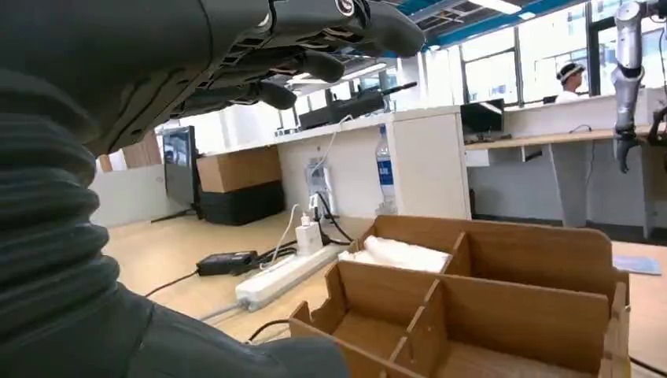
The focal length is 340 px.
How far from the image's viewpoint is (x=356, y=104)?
666 mm

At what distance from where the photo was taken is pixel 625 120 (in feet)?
5.215

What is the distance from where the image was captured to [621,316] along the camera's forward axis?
0.180 m
